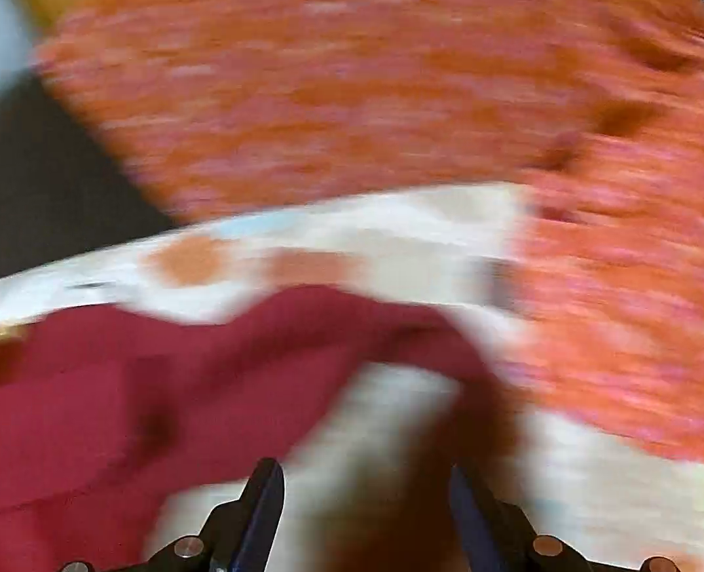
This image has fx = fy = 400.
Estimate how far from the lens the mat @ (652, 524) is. 16.4 centimetres.
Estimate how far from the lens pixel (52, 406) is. 21.2 centimetres.
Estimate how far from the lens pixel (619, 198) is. 34.2 centimetres.
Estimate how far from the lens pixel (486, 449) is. 21.3 centimetres.
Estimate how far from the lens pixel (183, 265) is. 33.6 centimetres.
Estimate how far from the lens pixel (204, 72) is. 35.4 centimetres.
